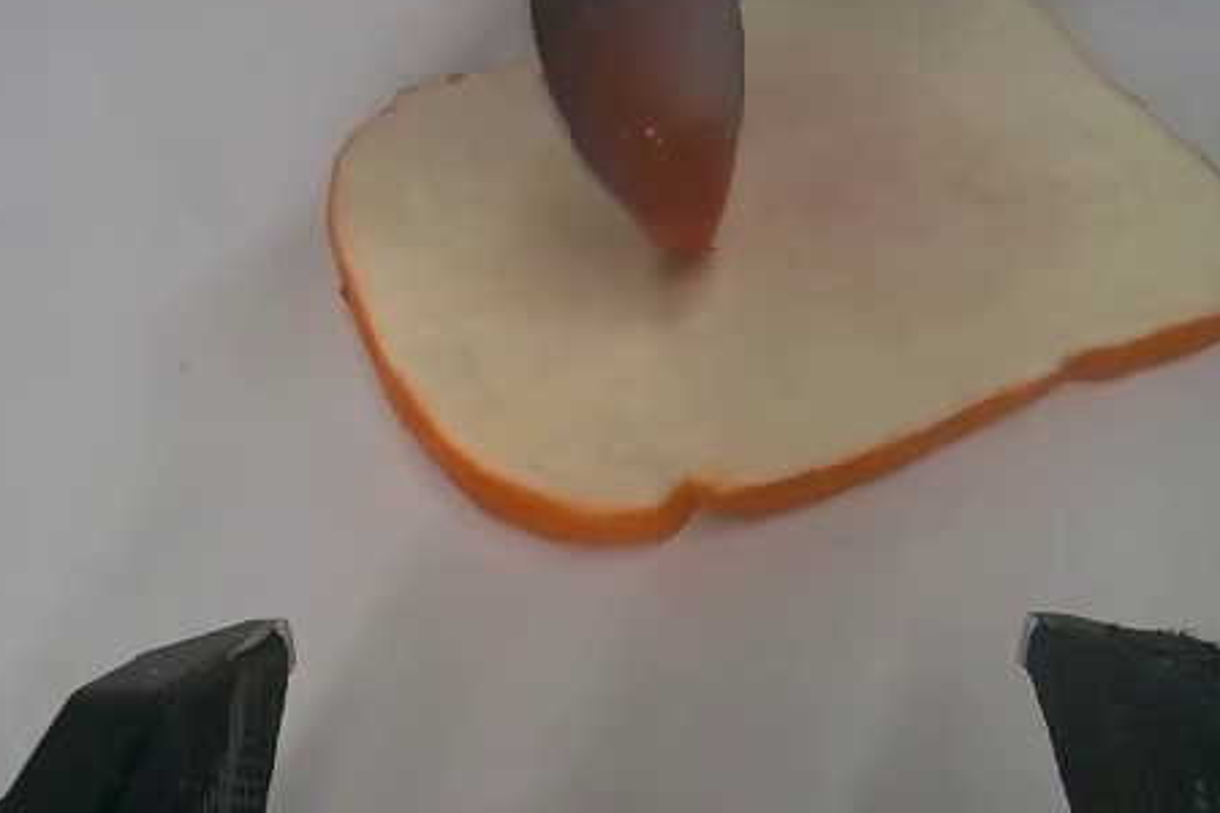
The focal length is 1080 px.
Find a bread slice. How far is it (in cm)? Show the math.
Position in the image: (843, 256)
Endpoints: (382, 380), (1137, 102)
Size in the image = sqrt((1137 - 382)^2 + (380 - 102)^2) = 805 px
Physical size: about 13.9 cm
Depth = focal length * physical size / size in the image = 1080 * 13.9 / 805 = 18.6 cm
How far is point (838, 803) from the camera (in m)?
0.14
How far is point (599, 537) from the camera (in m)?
0.16
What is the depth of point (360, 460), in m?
0.17
